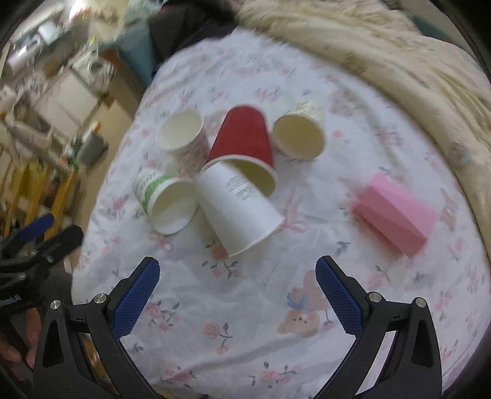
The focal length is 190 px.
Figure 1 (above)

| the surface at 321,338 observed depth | 15.1 centimetres |
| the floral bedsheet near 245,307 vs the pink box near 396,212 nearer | the pink box |
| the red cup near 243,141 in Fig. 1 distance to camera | 19.0 centimetres |
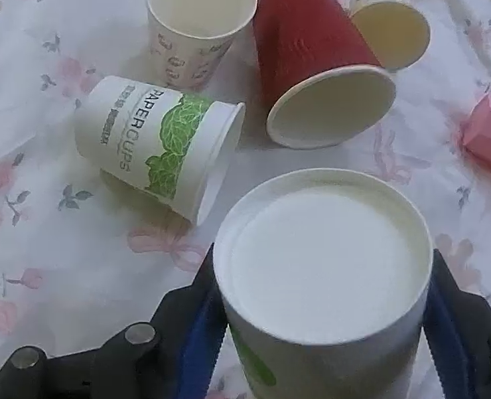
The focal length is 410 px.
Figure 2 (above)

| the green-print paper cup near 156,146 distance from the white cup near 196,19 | 8.0 centimetres |
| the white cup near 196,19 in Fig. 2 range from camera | 22.0 centimetres |
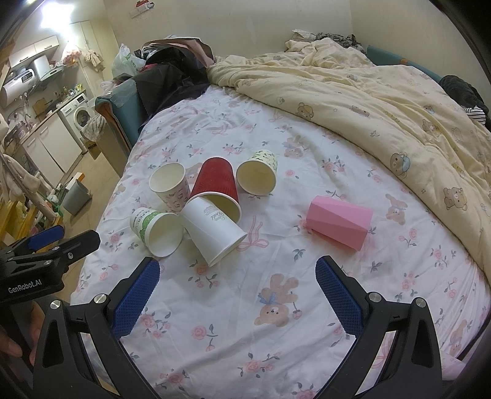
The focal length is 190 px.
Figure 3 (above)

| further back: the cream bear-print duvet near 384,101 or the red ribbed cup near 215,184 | the cream bear-print duvet |
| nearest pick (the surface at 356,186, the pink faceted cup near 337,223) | the pink faceted cup near 337,223 |
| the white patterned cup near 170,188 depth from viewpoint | 29.6 centimetres |
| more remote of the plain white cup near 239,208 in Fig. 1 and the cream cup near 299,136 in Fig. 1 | the cream cup |
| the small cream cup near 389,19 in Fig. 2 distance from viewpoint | 27.8 centimetres |
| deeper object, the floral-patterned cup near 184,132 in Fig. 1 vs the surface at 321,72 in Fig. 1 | the surface at 321,72 in Fig. 1 |
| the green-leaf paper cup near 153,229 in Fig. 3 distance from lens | 26.5 centimetres |
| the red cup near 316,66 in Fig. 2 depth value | 22.0 centimetres |
